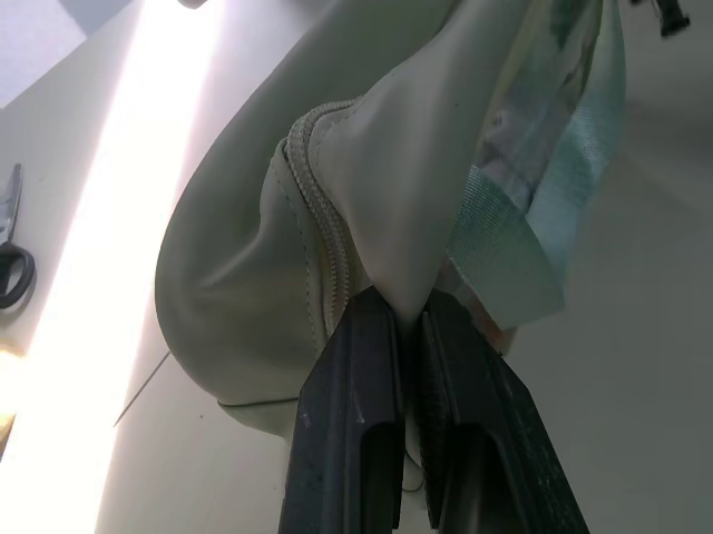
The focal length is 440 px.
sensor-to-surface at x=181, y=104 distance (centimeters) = 40.0
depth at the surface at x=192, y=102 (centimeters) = 39.7
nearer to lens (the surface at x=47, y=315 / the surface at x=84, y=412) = surface at x=84, y=412
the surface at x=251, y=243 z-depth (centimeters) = 10.3
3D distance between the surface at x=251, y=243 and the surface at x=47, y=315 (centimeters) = 28.1
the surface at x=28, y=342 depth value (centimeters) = 29.6
